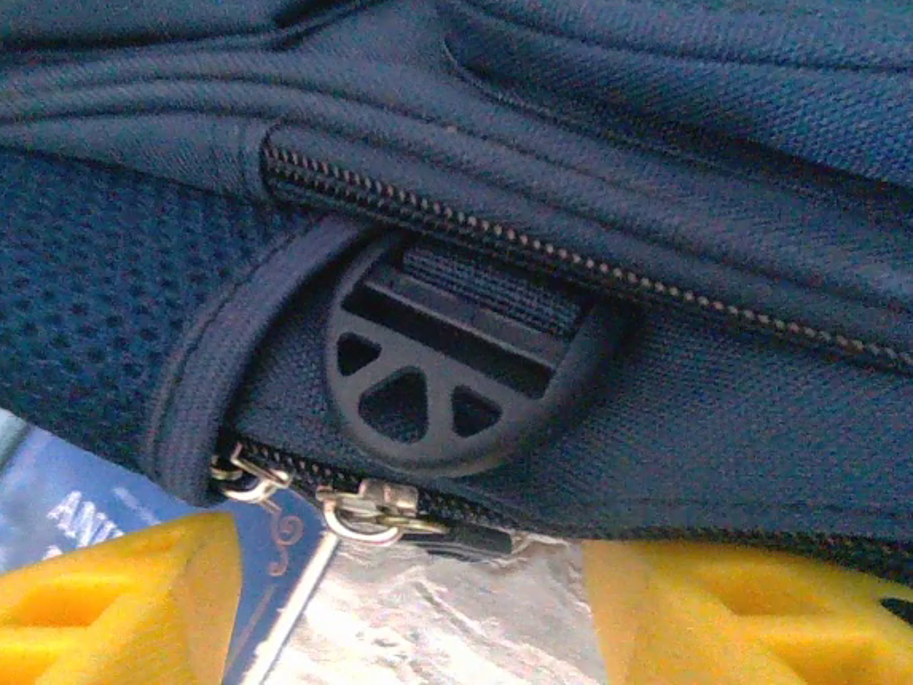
Question: If someone viewed this photo upside down, would the zip at pixel <301, 179> look higher than the black buckle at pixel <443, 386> to them?
Answer: No

Question: Which would survive longer if the image were gradually cropped from the right: the black buckle or the zip at pixel <301, 179>?
Answer: The zip

Question: If the picture were gradually cropped from its left side, which of the zip at pixel <301, 179> or the black buckle would survive longer?
Answer: The black buckle

Question: Using top-left origin pixel coordinates, which of the zip at pixel <301, 179> or the black buckle has the minimum vertical coordinate?
Answer: The zip

